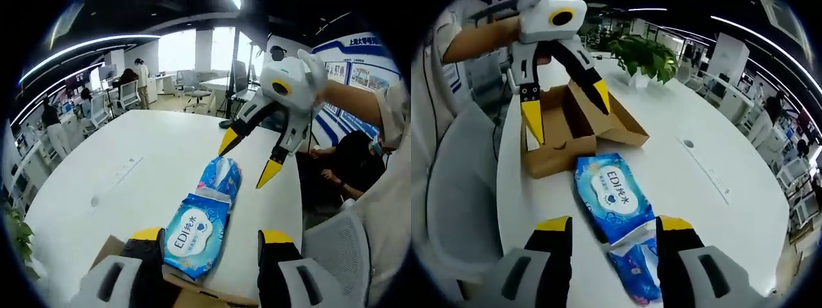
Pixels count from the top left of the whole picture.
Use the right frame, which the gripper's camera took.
What distance is the smaller blue patterned pack at pixel <639, 273> from the camera at in metres? Answer in JSON.
=> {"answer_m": 0.157}
Estimate the camera's range to point <636, 166>. [metres] Answer in JSON.
=> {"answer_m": 0.360}
nearer the camera? the brown cardboard shoe box at pixel <565, 130> or the white table at pixel <702, 137>
Answer in JSON.
=> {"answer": "brown cardboard shoe box"}
Give me the direct distance from the white table at pixel <702, 137> to the potted plant at pixel <643, 55>. [metres] Answer in JSON.
=> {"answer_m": 0.443}
Can you tell how far the potted plant at pixel <643, 55> is from the camera in metres? Answer in JSON.
=> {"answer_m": 0.540}
